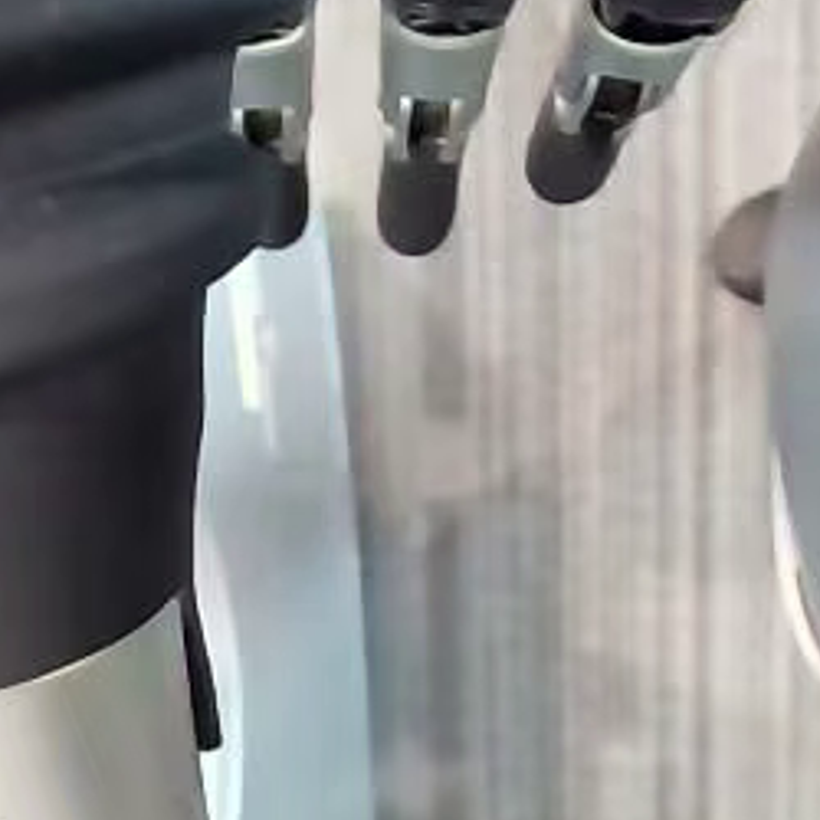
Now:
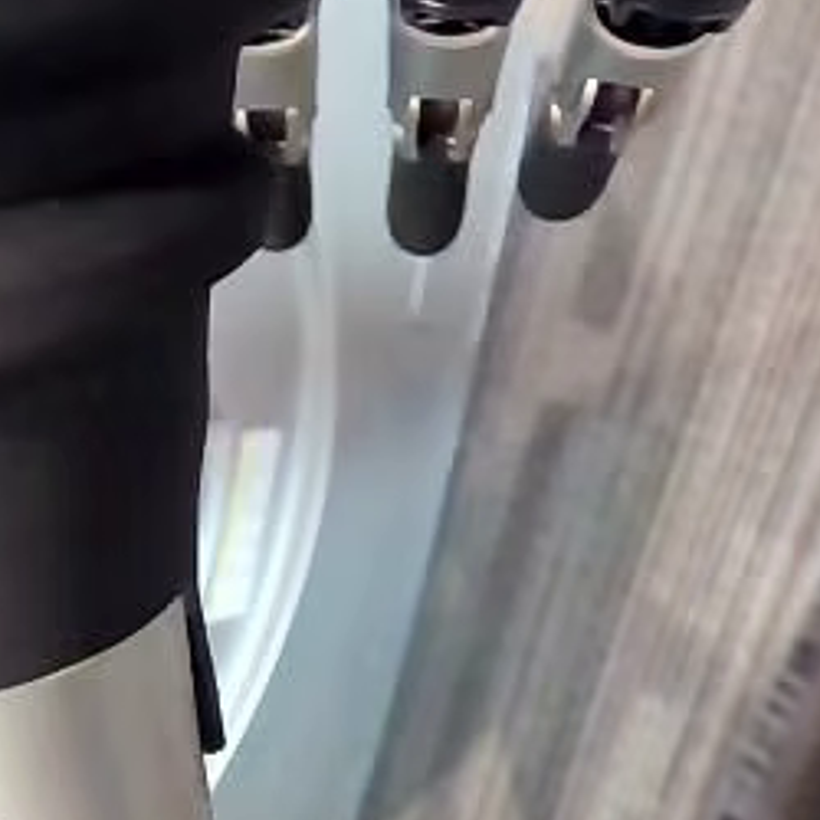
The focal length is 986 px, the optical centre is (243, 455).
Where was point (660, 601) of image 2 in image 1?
[594, 652]
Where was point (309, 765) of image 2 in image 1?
out of view
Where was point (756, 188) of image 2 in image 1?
[546, 263]
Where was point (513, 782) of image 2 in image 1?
out of view
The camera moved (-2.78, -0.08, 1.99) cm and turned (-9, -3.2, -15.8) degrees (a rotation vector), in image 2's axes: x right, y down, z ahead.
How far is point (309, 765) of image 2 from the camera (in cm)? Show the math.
In image 1: out of view, so can't triangulate
Estimated depth ≈ 53.9 cm
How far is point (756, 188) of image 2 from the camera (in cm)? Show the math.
In image 1: (546, 263)
Lens distortion: small
Corrected for the turn = (546, 263) rotated by (9, 3.2, 15.8) degrees = (685, 197)
Disparity in x = 685 - 756 = -71 px
Pixels from centre = 685 - 243 = 442 px
Depth = (focal length * move right - pixels from centre * move ahead) / disparity = (986 * (-2.78) - 442 * 1.99) / (-71) = (-2741.08 - 879.58) / (-71) = -3620.66 / (-71) = 51.0 cm
